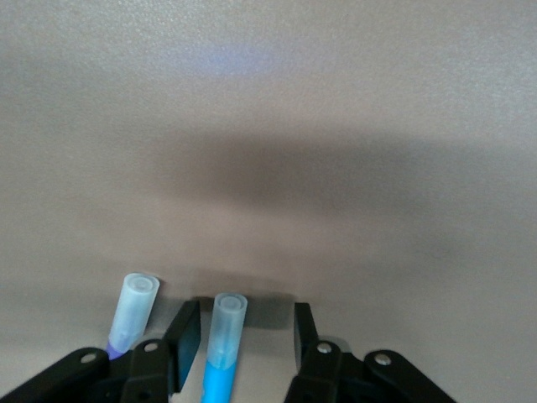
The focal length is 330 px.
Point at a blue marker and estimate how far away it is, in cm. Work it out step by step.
Location: (225, 344)
Edges: (207, 346), (238, 351)
Size in pixels = sqrt((238 - 207)^2 + (351 - 346)^2) = 31 px
Physical size ≈ 1.5 cm
Distance = focal length * physical size / size in pixels = 330 * 1.5 / 31 = 16.0 cm
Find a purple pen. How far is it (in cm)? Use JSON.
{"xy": [134, 311], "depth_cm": 14.9}
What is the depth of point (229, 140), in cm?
13.4
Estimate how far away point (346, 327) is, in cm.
16.8
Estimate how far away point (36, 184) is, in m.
0.14
